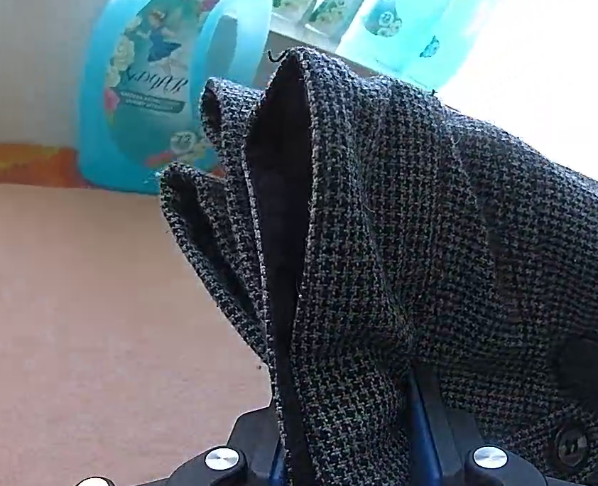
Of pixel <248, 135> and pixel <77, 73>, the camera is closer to pixel <248, 135>.
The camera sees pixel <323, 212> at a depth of 9 centimetres.
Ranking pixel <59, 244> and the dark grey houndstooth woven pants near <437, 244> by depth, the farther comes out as pixel <59, 244>.
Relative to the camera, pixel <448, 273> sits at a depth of 10 centimetres.
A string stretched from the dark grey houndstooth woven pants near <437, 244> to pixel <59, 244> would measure 31 centimetres.
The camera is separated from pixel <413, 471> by 9 centimetres.
